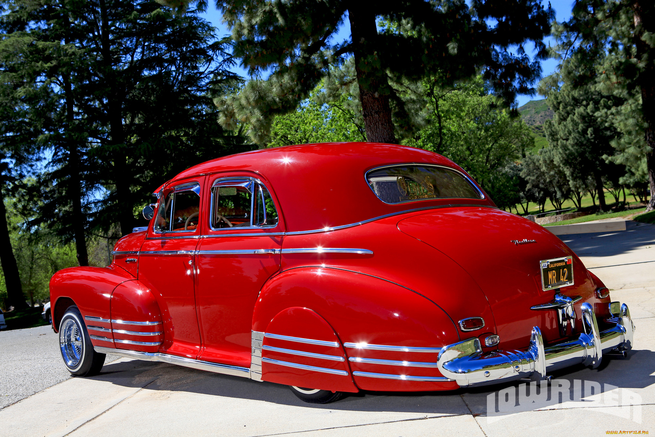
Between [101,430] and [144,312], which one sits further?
[144,312]

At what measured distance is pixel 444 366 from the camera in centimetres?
308

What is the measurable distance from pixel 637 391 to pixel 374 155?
2.54 metres

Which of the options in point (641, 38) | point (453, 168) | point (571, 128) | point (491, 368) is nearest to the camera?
point (491, 368)

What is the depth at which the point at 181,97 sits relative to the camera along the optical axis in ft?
67.2

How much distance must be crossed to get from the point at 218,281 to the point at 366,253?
143 centimetres

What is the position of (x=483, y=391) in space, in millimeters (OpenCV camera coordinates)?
(1158, 1280, 3793)

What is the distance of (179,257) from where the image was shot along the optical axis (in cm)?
466

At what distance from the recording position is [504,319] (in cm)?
328

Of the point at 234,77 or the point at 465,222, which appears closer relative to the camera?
the point at 465,222

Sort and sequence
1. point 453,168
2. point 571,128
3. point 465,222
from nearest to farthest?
1. point 465,222
2. point 453,168
3. point 571,128

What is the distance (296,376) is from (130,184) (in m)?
17.7

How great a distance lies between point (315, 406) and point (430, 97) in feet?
57.3

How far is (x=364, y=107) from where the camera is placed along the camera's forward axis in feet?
37.0

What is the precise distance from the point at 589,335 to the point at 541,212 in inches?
3142

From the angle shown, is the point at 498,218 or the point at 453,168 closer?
the point at 498,218

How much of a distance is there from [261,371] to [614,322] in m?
2.66

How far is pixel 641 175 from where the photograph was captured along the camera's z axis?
1417 inches

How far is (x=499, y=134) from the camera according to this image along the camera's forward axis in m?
41.2

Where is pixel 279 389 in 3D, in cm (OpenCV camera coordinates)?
(-43, 151, 451)

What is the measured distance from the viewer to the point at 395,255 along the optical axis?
134 inches

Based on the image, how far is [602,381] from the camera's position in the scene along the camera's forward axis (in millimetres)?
3795

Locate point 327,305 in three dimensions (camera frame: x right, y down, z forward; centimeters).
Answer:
(0, 59, 345)
